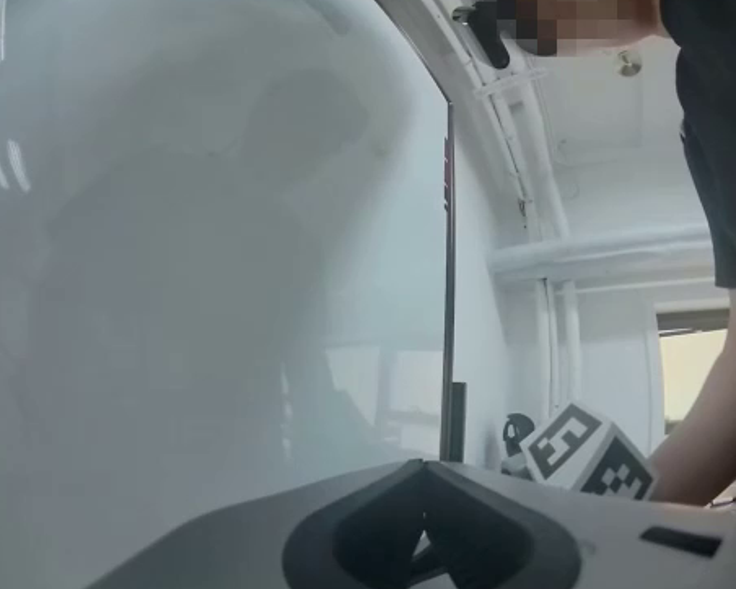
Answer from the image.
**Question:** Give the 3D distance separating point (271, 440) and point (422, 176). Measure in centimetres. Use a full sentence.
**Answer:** Going straight from point (271, 440) to point (422, 176) covers 30.7 centimetres.

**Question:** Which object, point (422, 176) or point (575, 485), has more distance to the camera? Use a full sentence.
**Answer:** Measured from the camera, the farther of point (422, 176) and point (575, 485) is point (422, 176).

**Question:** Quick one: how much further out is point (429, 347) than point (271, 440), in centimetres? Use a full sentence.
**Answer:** The difference in camera distance, point (429, 347) minus point (271, 440), is 12.1 centimetres.

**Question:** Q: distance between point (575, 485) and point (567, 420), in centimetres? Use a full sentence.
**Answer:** A string stretched from point (575, 485) to point (567, 420) would measure 5.4 centimetres.

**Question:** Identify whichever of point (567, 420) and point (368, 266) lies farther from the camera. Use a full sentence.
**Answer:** From the camera's viewpoint, the farther of point (567, 420) and point (368, 266) is point (368, 266).

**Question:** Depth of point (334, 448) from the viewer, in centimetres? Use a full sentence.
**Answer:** Point (334, 448) has a depth from the camera of 14.2 centimetres.

